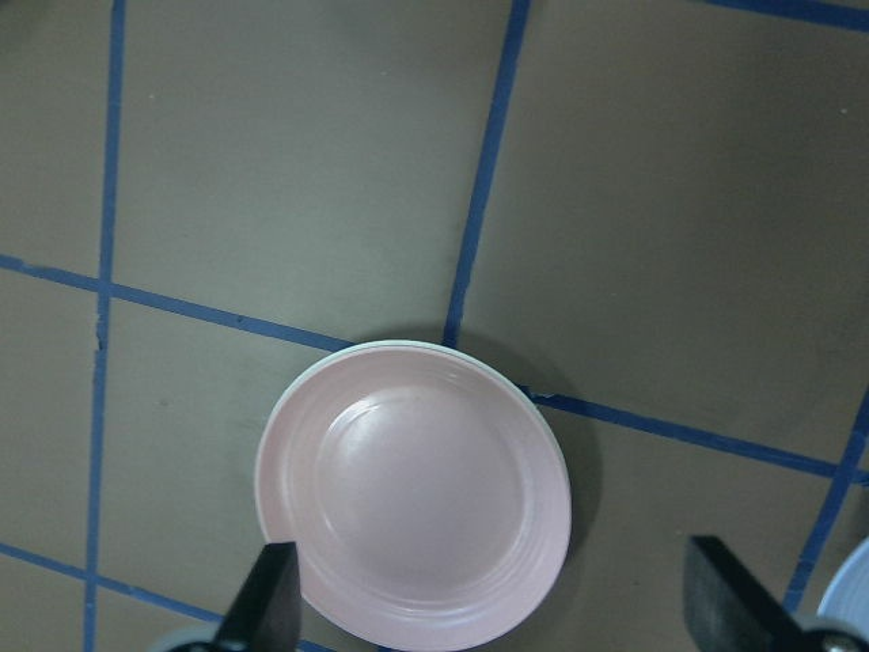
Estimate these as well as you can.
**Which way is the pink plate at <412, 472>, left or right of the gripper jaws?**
left

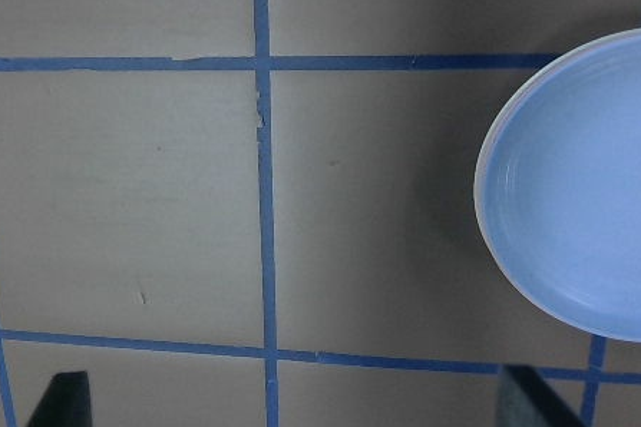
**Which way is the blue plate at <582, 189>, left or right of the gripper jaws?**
right

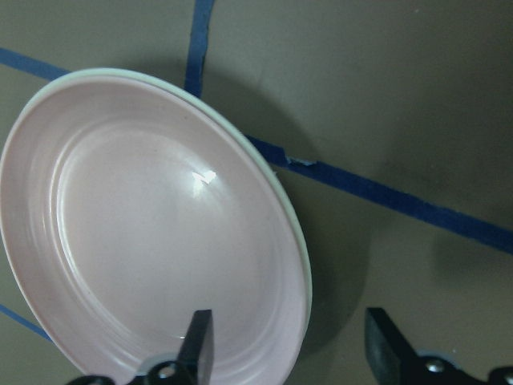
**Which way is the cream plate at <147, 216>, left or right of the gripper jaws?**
left

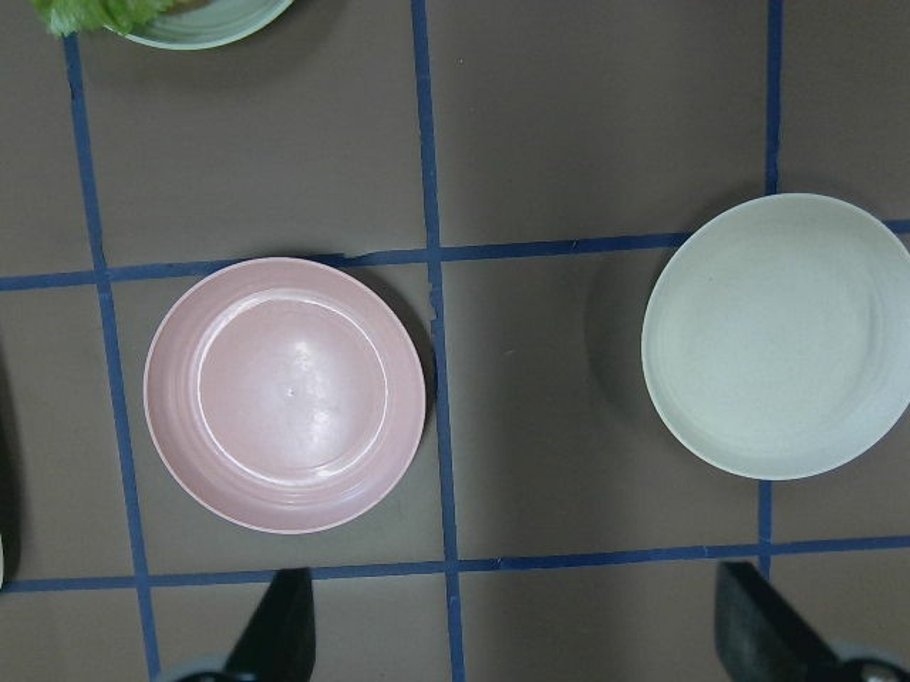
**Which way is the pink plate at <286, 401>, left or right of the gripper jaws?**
left

